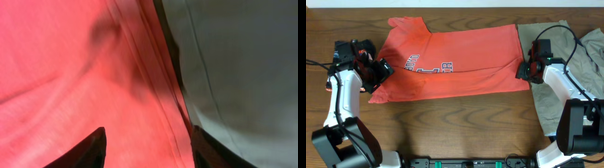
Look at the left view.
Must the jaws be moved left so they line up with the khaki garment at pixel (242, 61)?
No.
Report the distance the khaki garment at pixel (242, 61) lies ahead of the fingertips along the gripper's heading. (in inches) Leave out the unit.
1.5
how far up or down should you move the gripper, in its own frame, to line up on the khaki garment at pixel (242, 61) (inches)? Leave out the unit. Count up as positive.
+1.5
